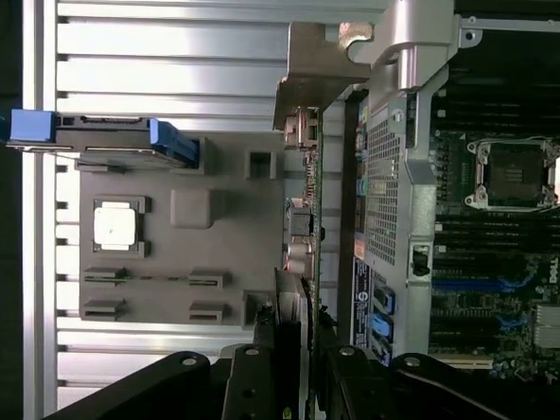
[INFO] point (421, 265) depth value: 239 millimeters
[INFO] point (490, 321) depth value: 394 millimeters
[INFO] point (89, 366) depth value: 408 millimeters
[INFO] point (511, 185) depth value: 387 millimeters
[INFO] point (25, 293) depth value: 399 millimeters
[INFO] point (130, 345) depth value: 408 millimeters
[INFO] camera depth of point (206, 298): 400 millimeters
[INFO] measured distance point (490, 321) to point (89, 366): 439 millimeters
